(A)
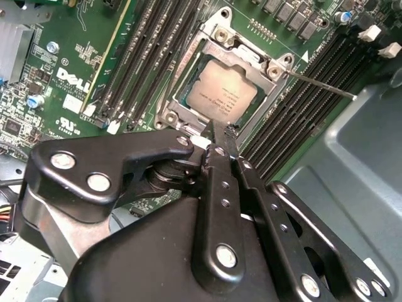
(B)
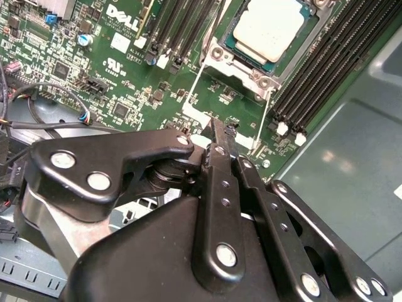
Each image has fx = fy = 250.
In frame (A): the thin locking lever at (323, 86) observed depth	139 millimeters.
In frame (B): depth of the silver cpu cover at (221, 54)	197 millimeters.
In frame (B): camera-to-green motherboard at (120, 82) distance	215 millimeters.
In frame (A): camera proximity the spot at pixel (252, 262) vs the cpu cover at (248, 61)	The spot at pixel (252, 262).
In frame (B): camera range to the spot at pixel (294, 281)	63 millimeters.
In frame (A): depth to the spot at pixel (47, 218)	66 millimeters.
